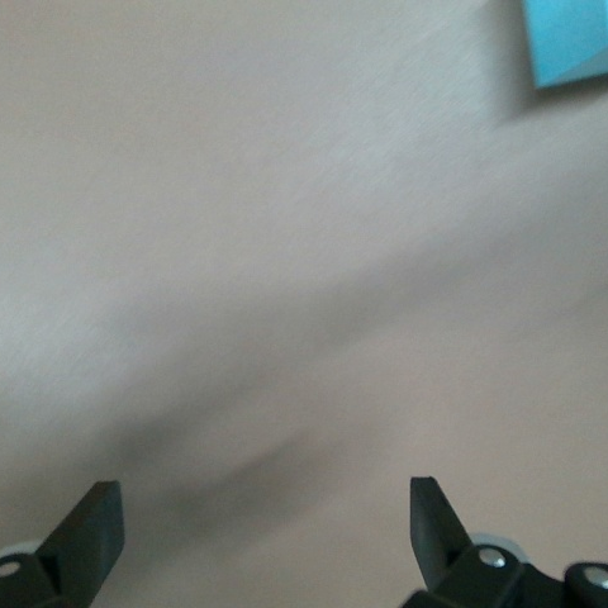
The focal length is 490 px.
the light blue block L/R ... right
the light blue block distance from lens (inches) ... 8.5
